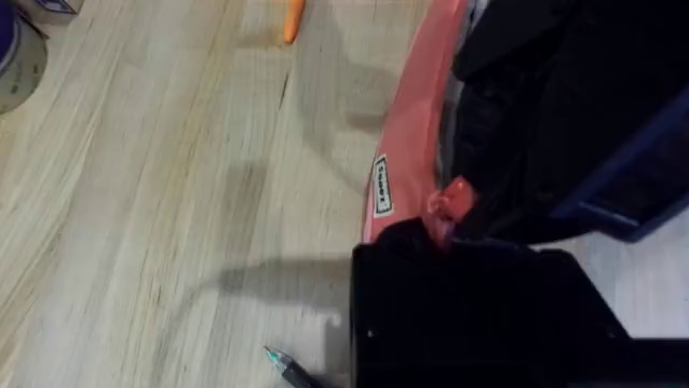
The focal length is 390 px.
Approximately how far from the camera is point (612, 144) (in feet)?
0.30

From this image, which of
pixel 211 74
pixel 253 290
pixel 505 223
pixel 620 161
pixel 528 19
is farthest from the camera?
pixel 211 74

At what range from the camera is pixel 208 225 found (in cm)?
27.7

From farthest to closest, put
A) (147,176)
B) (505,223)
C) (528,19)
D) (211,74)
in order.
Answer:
(211,74) > (147,176) > (528,19) > (505,223)

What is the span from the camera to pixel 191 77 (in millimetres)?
310

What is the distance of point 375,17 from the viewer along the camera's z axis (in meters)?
0.32

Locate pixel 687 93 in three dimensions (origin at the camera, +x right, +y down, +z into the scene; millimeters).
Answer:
(68, -20, 79)

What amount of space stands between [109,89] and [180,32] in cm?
7.2

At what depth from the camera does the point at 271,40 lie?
1.040 ft

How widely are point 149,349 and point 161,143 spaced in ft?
0.48

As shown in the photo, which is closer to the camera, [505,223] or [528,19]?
[505,223]

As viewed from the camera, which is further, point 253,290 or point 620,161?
point 253,290

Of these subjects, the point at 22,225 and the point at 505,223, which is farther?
the point at 22,225

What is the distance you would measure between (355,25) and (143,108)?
180mm

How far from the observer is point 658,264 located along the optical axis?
0.27m

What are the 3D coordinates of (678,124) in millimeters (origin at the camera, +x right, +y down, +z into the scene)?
(71, -15, 85)

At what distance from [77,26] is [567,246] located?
0.42m

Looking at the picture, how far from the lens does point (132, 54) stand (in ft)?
1.04

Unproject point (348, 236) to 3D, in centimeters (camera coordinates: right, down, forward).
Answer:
(0.3, 2.9, 27.3)

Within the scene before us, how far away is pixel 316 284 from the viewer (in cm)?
26.4

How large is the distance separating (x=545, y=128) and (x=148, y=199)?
0.868 feet

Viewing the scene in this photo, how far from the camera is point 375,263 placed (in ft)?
0.50

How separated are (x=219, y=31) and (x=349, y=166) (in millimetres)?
157
